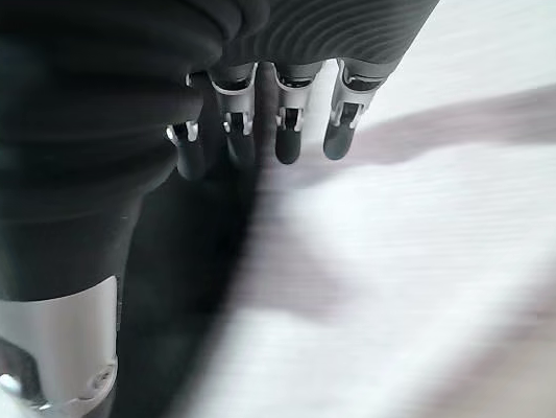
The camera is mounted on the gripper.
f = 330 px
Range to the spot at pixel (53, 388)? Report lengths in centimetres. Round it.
Looks like 8 cm.
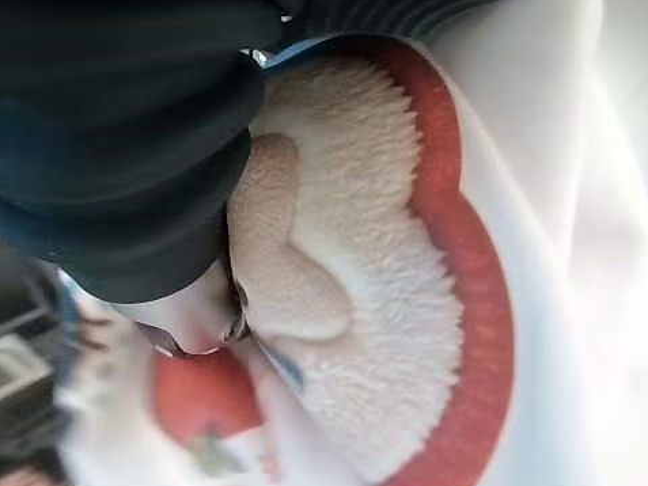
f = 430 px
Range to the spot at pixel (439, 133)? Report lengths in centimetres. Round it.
Looks like 9 cm.
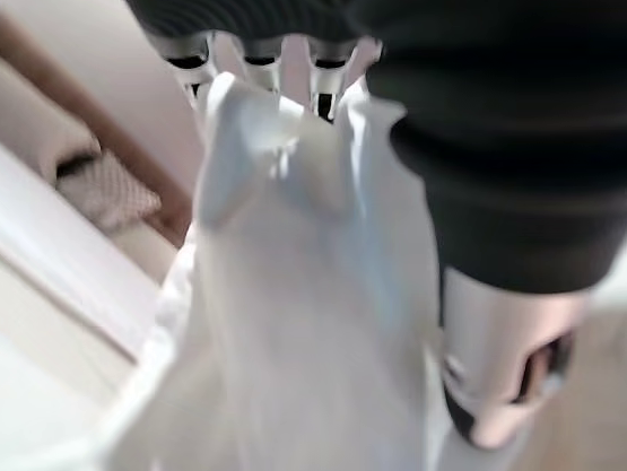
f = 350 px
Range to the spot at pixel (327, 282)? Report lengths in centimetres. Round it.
Looks like 11 cm.
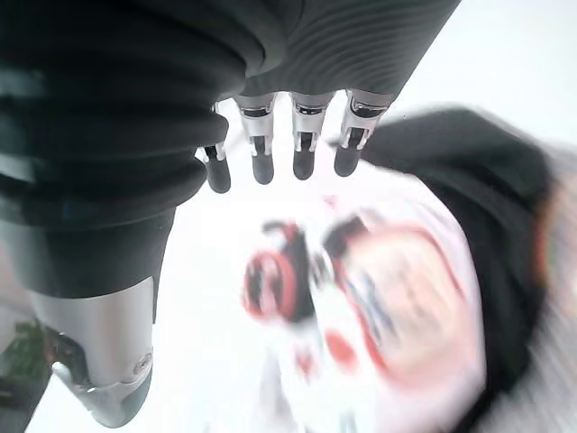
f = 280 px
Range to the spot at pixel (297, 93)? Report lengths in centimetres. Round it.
Looks like 11 cm.
